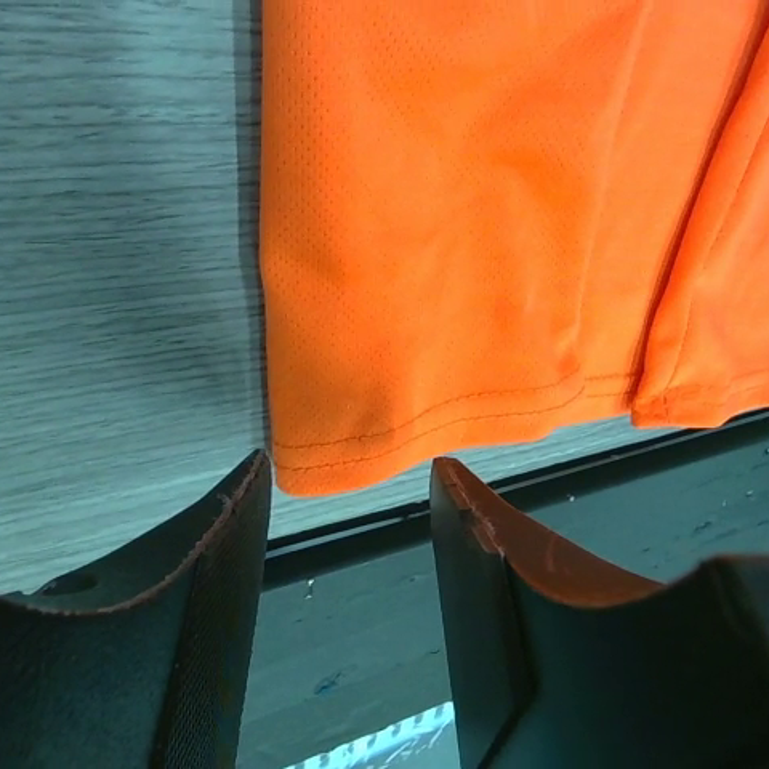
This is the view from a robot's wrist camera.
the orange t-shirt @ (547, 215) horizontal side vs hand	Right.
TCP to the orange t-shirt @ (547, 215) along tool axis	5.3 cm.
